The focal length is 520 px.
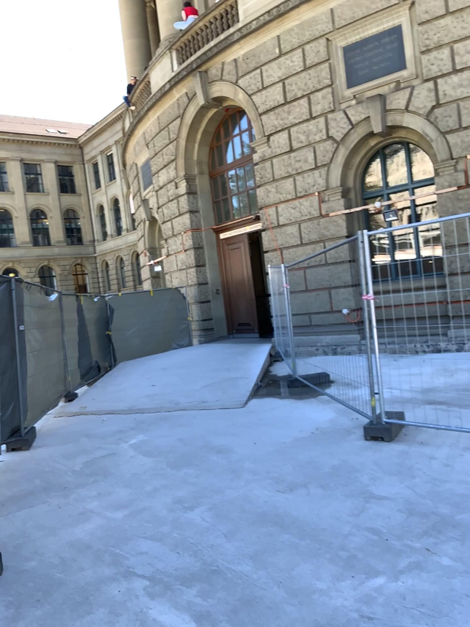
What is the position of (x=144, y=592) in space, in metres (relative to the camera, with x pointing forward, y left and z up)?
(2.64, 0.46, -1.41)

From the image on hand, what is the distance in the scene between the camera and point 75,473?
15.4 ft

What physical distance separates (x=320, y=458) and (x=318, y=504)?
967mm

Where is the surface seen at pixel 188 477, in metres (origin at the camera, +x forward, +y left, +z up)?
(4.32, 0.39, -1.37)

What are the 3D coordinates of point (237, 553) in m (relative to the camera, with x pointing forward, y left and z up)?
(2.94, -0.01, -1.36)

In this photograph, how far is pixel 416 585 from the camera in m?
2.47

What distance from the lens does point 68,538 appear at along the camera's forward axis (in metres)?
3.36

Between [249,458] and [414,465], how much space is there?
1.39m

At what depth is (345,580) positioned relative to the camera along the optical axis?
2566 millimetres

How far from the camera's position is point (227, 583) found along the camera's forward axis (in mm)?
2648

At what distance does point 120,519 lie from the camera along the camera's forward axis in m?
3.60

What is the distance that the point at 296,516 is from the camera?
336 centimetres

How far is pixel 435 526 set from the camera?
3047 mm

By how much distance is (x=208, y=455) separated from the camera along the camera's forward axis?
4.85 metres
